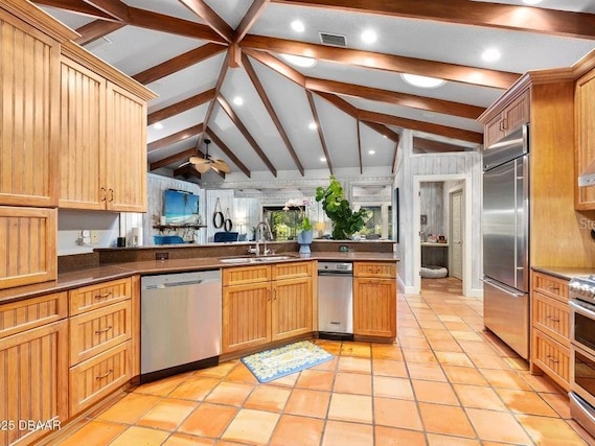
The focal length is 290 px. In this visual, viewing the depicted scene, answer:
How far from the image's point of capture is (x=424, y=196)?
7.35 metres

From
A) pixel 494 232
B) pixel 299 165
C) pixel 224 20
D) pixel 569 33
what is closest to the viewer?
pixel 569 33

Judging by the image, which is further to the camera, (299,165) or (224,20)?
(299,165)

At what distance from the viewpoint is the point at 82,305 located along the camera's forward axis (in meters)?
1.87

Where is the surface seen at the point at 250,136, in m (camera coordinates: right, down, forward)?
(-1.14, -2.14, 7.25)

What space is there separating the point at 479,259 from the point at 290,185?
553cm

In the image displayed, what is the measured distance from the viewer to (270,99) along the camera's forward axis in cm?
579

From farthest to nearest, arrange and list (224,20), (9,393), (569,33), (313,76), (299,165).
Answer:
1. (299,165)
2. (313,76)
3. (224,20)
4. (569,33)
5. (9,393)

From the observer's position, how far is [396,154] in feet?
22.7

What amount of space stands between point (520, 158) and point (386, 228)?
5.87 metres

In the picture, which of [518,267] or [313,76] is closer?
[518,267]

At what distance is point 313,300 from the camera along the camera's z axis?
3.07 m

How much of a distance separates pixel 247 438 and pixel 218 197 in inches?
327

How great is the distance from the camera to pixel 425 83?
349 cm

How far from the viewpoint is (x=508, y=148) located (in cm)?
261

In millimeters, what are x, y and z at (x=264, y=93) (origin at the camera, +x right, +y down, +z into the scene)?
(-600, -2382, 5394)

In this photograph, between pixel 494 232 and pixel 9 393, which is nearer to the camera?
pixel 9 393

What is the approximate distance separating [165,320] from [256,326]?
803 mm

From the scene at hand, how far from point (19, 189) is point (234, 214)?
768cm

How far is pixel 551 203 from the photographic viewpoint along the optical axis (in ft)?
7.55

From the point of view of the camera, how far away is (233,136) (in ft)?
25.0

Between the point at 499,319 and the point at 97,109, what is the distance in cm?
401

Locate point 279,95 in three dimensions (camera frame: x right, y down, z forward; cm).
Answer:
(-33, -245, 562)
